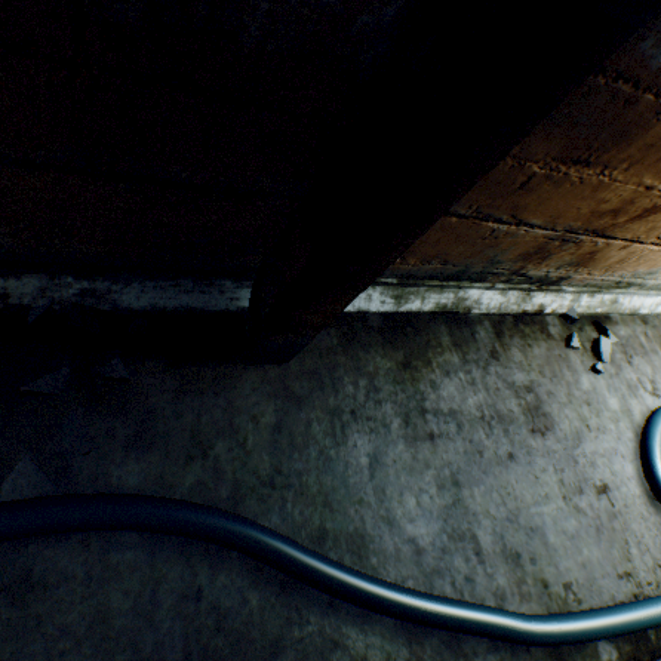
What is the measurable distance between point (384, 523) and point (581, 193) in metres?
1.42

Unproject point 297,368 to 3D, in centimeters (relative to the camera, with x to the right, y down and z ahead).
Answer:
(-14, 14, 189)

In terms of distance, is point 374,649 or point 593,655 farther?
point 593,655

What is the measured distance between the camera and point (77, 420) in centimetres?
143

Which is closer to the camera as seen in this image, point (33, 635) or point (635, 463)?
point (33, 635)

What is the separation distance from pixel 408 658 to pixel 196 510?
843mm

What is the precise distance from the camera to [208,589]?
1.45 meters

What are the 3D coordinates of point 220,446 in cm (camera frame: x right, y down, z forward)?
(-37, 38, 163)

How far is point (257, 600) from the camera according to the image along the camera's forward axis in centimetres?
150

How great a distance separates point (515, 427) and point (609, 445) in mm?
635

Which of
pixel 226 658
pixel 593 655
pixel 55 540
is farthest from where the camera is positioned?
pixel 593 655

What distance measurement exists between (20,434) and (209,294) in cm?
72

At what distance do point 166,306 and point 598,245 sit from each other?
1976mm

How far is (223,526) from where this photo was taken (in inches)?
56.9

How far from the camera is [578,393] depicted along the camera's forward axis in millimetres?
2624

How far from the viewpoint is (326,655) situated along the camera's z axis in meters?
1.53

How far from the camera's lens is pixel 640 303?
10.4ft

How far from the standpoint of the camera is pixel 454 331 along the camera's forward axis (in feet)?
7.85

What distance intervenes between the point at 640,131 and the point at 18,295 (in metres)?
2.05

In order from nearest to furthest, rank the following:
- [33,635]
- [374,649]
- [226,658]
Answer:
[33,635] < [226,658] < [374,649]

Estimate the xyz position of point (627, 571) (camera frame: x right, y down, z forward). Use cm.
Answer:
(128, 102, 224)

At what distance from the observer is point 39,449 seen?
4.54 feet

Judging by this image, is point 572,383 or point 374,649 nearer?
point 374,649
